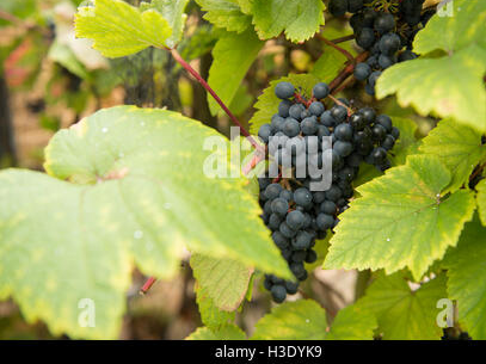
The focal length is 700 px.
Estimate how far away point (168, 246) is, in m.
0.399
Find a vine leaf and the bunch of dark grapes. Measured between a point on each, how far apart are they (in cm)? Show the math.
Vine leaf: pixel (401, 220), depth ≈ 48.4 cm
Bunch of dark grapes: pixel (303, 164), depth ≈ 50.6 cm
Offset across the image ≈ 7.7 cm
Depth offset = 50.6 − 48.4 = 2.2 cm
Distance = √(offset across the image² + depth offset²) = √(7.7² + 2.2²) = 8.0 cm
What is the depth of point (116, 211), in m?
0.416
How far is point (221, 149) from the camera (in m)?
0.462
